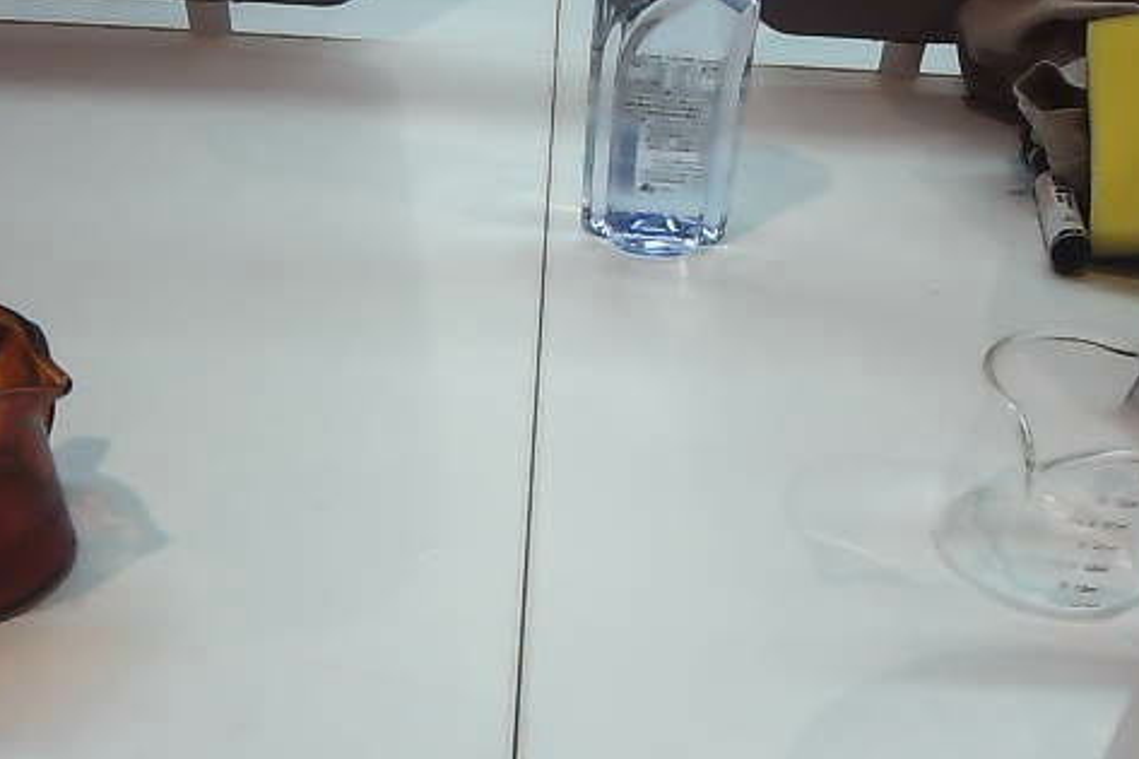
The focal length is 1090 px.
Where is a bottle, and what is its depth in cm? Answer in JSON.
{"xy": [675, 27], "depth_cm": 39.3}
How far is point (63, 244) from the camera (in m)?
0.426
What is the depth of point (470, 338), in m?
0.388
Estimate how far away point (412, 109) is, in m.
0.563
